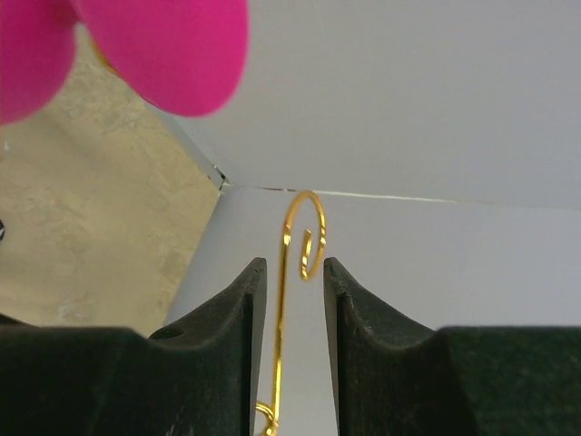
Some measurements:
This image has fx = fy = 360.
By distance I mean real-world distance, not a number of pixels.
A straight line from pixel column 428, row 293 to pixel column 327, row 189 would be 22.2 centimetres long.
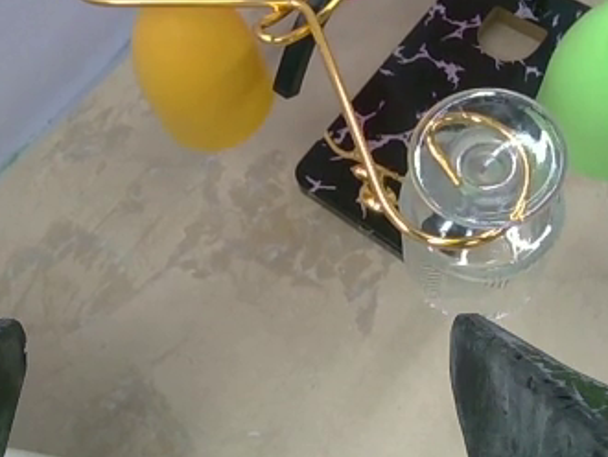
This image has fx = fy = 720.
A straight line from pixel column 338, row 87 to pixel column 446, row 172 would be 5.8 centimetres long.
